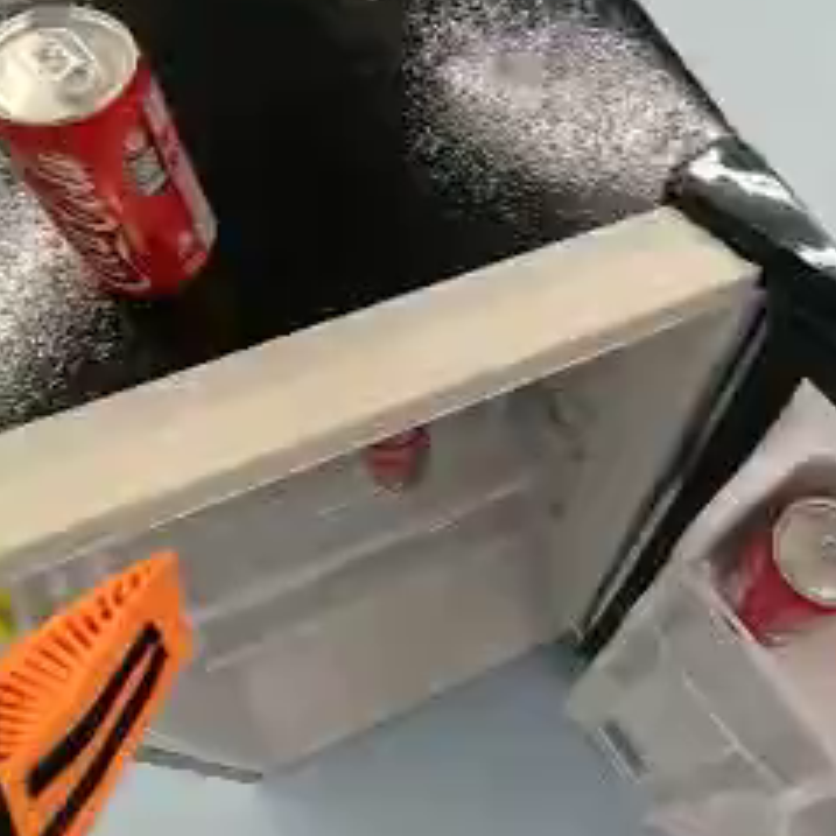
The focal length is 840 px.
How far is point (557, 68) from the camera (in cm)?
44.1
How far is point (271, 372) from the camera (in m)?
0.347
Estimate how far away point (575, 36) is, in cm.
45.3
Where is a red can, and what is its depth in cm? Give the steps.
Pixel: (92, 148)
Opposite edges: (35, 195), (166, 102)
Span in the image = √((166 − 35)² + (195 − 102)²) = 161 px
Real span ≈ 5.8 cm
Distance from the camera = focal length × real span ÷ span in the image = 840 × 5.8 ÷ 161 = 30.3 cm
